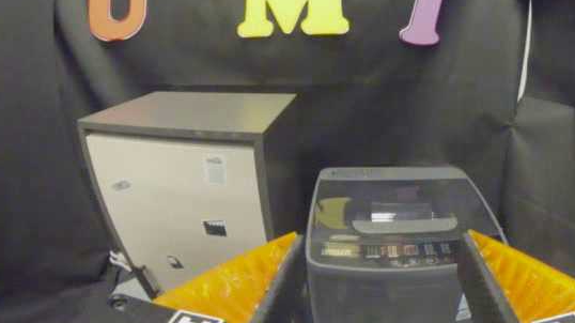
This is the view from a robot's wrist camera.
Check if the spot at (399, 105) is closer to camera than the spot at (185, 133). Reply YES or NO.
NO

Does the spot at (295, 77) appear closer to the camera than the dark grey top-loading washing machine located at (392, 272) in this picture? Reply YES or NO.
NO

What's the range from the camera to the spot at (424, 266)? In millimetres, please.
approx. 531 millimetres

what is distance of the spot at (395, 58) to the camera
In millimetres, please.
approx. 1012 millimetres

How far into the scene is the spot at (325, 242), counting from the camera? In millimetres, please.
approx. 634 millimetres

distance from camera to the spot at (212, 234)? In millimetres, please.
approx. 606 millimetres

